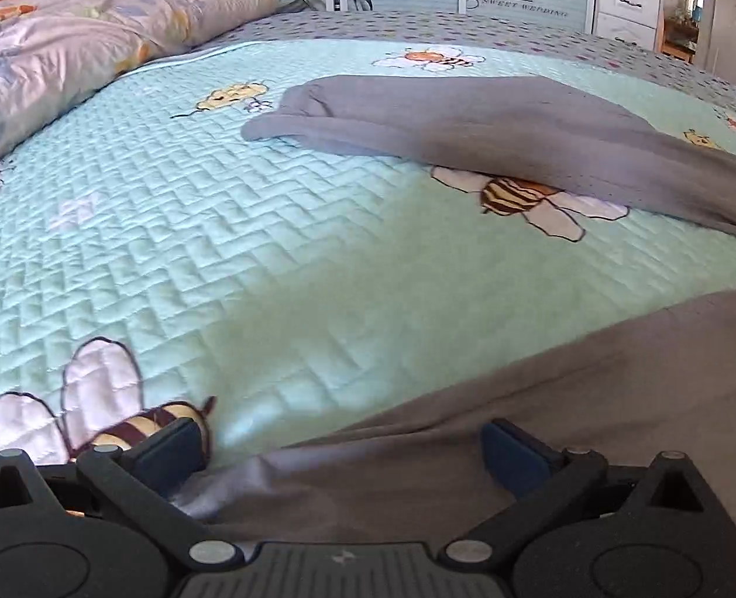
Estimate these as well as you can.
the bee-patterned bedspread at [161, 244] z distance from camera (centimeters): 23.9
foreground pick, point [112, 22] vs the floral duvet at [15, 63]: floral duvet at [15, 63]
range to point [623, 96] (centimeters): 50.0
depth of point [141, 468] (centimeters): 9.3
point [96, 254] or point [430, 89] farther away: point [430, 89]
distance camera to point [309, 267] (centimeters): 21.7
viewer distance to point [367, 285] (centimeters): 20.7
